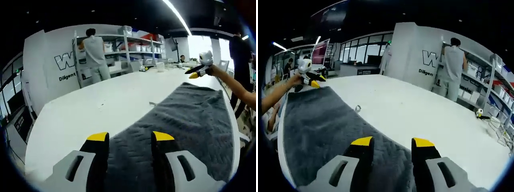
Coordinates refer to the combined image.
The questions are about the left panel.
In this photo, of the spot at pixel <116, 131> and the white tabletop at pixel <100, 108>, the one closer to the camera is the spot at pixel <116, 131>.
Between the white tabletop at pixel <100, 108> and the dark grey towel at pixel <188, 128>, the distance is 0.35 m.
Between the spot at pixel <136, 30> and the dark grey towel at pixel <188, 128>, the one that lies farther from the camera is the spot at pixel <136, 30>.
The spot at pixel <104, 67> lies at roughly 1.66 m from the camera.
From where the picture was taken, the spot at pixel <158, 92> is about 0.44 m away.
Behind the spot at pixel <105, 46>, at a greater camera distance, sits the spot at pixel <185, 42>, by 2.18 m.
